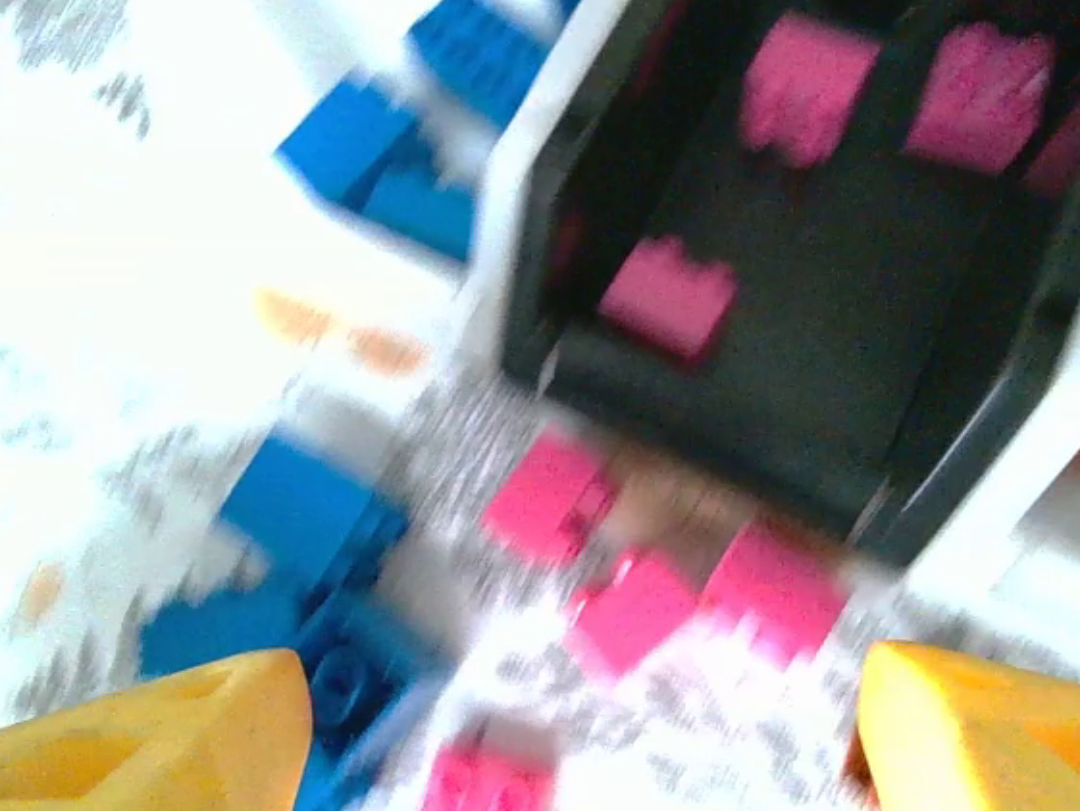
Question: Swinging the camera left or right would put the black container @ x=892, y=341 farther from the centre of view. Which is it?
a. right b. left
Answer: b

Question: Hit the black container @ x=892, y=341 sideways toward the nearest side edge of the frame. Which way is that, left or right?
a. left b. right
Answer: b

